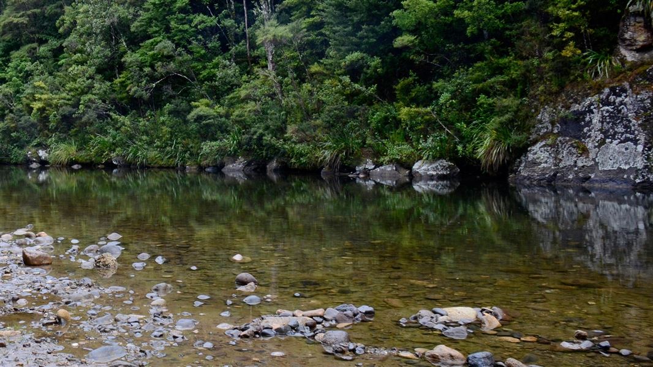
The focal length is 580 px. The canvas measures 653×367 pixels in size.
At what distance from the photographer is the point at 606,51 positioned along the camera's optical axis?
1748cm

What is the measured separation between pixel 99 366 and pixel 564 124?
16328 millimetres

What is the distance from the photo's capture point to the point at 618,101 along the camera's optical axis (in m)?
16.3

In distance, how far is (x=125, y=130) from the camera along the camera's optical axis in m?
29.5

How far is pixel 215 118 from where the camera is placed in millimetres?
26328

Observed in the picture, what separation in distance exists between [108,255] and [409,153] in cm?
1499

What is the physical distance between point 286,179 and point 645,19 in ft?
41.8

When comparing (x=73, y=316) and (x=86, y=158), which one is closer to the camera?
(x=73, y=316)

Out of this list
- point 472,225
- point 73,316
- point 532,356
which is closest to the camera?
point 532,356

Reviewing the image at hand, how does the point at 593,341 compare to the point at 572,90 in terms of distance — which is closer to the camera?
the point at 593,341

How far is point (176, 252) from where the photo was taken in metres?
8.20

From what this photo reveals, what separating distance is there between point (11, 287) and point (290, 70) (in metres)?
20.5

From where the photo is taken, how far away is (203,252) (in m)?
8.22

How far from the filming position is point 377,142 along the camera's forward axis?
2206cm

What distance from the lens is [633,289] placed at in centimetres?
606

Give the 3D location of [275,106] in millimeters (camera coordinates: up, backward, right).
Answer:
(3300, -24719, -2170)

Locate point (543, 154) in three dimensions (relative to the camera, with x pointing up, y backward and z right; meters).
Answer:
(0.90, -17.78, 6.69)

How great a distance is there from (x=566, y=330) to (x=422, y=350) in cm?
134

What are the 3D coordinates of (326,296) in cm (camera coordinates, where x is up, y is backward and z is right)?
(-116, -589, 0)

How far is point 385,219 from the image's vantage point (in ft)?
37.6

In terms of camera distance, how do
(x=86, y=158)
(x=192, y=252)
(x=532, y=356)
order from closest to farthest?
(x=532, y=356) → (x=192, y=252) → (x=86, y=158)

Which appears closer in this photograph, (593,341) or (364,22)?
(593,341)

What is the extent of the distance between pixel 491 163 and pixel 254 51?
1474 cm
